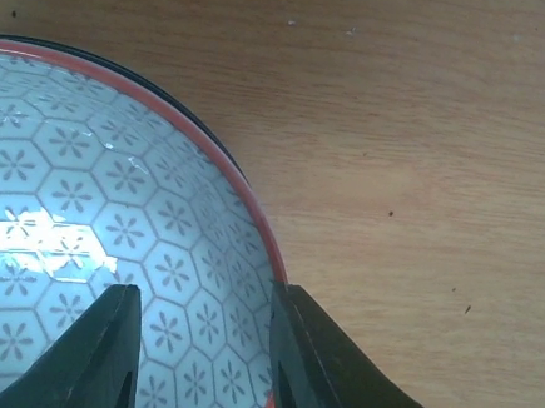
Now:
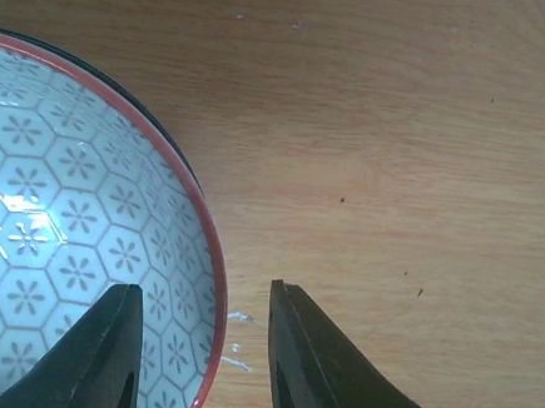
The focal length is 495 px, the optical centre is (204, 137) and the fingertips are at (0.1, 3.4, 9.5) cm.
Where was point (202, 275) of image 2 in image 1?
[264, 306]
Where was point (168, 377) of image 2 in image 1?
[222, 406]
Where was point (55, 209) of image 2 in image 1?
[100, 223]
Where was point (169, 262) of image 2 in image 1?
[223, 285]
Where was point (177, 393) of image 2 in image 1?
out of view
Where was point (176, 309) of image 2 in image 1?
[230, 335]
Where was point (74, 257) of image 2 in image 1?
[119, 272]
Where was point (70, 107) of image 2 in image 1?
[125, 123]
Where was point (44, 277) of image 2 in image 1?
[87, 291]
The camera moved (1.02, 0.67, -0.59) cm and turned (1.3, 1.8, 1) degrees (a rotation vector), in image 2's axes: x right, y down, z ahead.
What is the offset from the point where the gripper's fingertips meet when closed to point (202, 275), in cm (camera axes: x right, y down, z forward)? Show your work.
In image 1: (264, 306)
Lens distortion: small
With the camera's turn undone = (264, 306) rotated by (-1.3, -1.8, -1) degrees = (252, 317)
Shift in x = 252 - 202 = 50 px
Pixels from centre = 252 - 204 = 48 px
Depth = (focal length × move right - pixels from centre × move ahead) / shift = (495 × 1.02 - 48 × (-0.59)) / 50 = (504.9 - (-28.32)) / 50 = 533.22 / 50 = 10.7 cm
Right of the camera = (x - centre x) × depth / focal length = (202 - 204) × 10.7 / 495 = 0.0 cm
Down from the camera = (y - centre y) × depth / focal length = (275 - 137) × 10.7 / 495 = 3.0 cm
From the fingertips = (right, down, depth) - fingertips = (0.0, 3.0, 10.7) - (0.1, 3.4, 9.5) = (-0.1, -0.4, 1.2) cm
Would closing now pinch that exact spot? maybe
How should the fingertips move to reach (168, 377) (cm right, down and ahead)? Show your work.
In image 1: (222, 406)
Lens distortion: small
With the camera's turn undone = (222, 406) rotated by (-1.3, -1.8, -1) degrees = (211, 420)
Shift in x = 211 - 168 = 43 px
Pixels from centre = 211 - 204 = 7 px
Depth = (focal length × move right - pixels from centre × move ahead) / shift = (495 × 1.02 - 7 × (-0.59)) / 43 = (504.9 - (-4.13)) / 43 = 509.03 / 43 = 11.8 cm
Right of the camera = (x - centre x) × depth / focal length = (168 - 204) × 11.8 / 495 = -0.9 cm
Down from the camera = (y - centre y) × depth / focal length = (377 - 137) × 11.8 / 495 = 5.7 cm
From the fingertips = (right, down, depth) - fingertips = (-0.9, 5.7, 11.8) - (0.1, 3.4, 9.5) = (-1.0, 2.3, 2.3) cm
Would closing now pinch that exact spot? no
